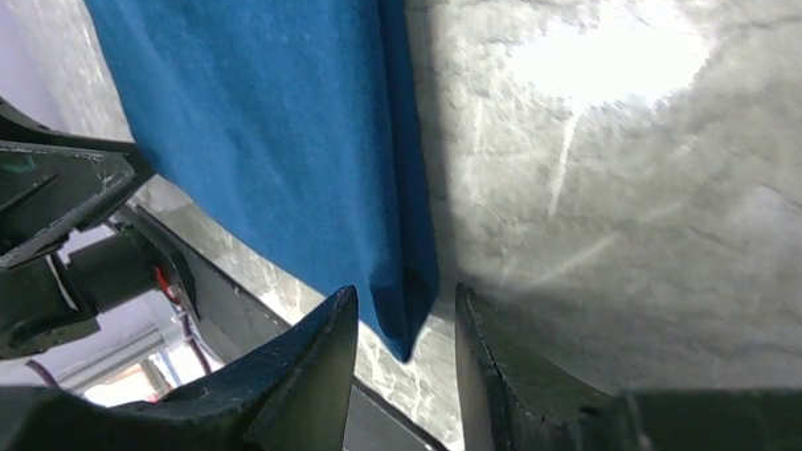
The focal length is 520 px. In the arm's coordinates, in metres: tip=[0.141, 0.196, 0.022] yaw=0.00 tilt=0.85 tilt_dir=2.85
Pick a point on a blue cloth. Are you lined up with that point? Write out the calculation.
Blue cloth: at (256, 49)
Where the gripper would land if it went straight down: (419, 290)
Error right in the picture ≈ -0.074 m
Error up in the picture ≈ 0.054 m
Picture right, in the arm's axes = (cos(yaw), sin(yaw)) = (cos(0.00), sin(0.00)) = (1.000, 0.000)
Picture up, in the arm's axes = (-sin(yaw), cos(yaw)) = (0.000, 1.000)
Move = error right × picture right + error up × picture up = -0.074 × (1.000, 0.000) + 0.054 × (0.000, 1.000) = (-0.074, 0.054) m
Goal = tip + move = (0.141, 0.196) + (-0.074, 0.054) = (0.067, 0.250) m
Length of the move = √((-0.074)² + 0.054²) = 0.092 m
Lined up (within 0.02 m)? 0.092 ≥ 0.02, so no
